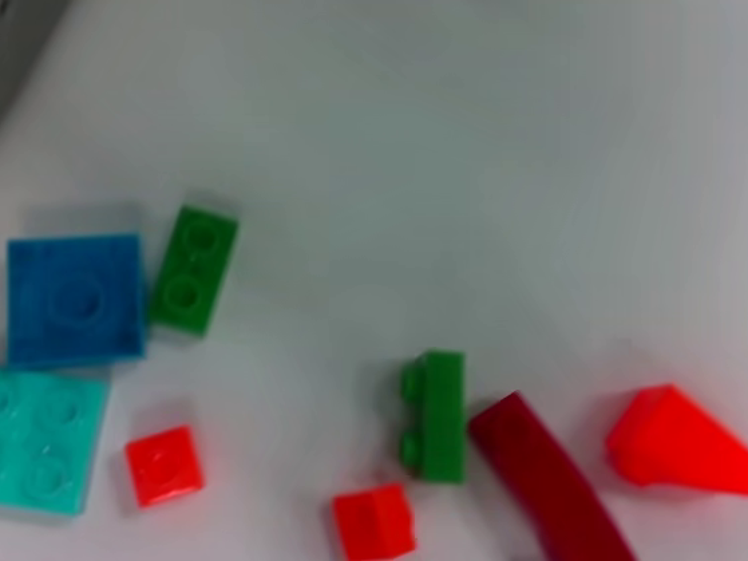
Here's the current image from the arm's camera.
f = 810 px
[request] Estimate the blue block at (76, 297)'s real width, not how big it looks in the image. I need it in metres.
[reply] 0.033 metres.
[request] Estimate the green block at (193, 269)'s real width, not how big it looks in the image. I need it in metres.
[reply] 0.016 metres.
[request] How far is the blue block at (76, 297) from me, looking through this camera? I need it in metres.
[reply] 0.200 metres.
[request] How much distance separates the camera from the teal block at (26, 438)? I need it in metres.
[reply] 0.191 metres.
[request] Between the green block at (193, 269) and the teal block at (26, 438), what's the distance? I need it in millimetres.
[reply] 55 millimetres.
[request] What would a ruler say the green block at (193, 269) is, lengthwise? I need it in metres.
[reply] 0.032 metres.
